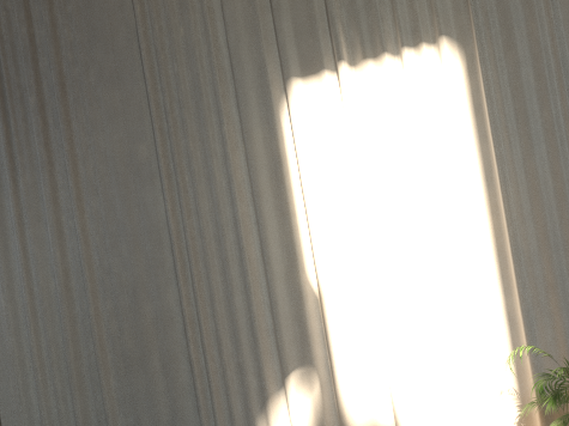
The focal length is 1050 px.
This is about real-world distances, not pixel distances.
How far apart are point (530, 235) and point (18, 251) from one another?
5.72m

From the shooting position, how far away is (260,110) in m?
11.0

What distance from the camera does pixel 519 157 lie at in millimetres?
9851

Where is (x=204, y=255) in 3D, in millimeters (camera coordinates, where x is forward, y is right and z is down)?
(11124, -834, 451)

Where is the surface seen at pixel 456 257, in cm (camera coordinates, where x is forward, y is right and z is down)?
(998, 164, 42)

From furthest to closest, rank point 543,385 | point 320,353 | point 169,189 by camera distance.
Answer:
1. point 169,189
2. point 320,353
3. point 543,385

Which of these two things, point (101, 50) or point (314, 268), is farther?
point (101, 50)

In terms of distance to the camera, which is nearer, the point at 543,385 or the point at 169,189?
the point at 543,385

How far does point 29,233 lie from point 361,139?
4.01m

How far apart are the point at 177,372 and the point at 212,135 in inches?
98.5

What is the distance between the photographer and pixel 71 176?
11.8 meters

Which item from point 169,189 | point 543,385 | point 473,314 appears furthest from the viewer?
point 169,189

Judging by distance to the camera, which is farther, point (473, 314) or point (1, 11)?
point (1, 11)

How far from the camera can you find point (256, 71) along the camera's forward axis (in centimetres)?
1106

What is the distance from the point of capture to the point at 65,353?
11813mm

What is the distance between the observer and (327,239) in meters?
10.6

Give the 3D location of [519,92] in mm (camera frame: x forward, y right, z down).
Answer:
(9893, 2171, -1101)

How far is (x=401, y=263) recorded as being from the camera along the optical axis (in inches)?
403

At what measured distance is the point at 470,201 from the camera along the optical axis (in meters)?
9.95

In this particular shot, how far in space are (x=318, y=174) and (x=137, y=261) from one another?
7.40ft

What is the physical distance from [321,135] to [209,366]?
264 centimetres

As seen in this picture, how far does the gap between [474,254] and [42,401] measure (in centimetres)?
516

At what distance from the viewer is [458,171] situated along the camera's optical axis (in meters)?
10.1
